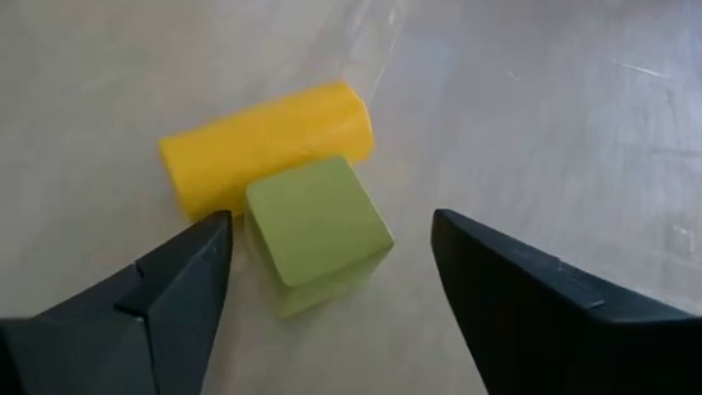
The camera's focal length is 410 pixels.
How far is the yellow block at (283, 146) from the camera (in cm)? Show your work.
True span ≈ 5.9 cm
Edges: (174, 186), (367, 117)
Span in pixels = √((367 − 174)² + (186 − 117)²) = 205 px
Depth = focal length × true span / span in pixels = 410 × 5.9 / 205 = 11.8 cm
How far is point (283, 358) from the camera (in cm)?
11.1
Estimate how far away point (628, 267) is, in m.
0.14
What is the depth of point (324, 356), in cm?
11.2
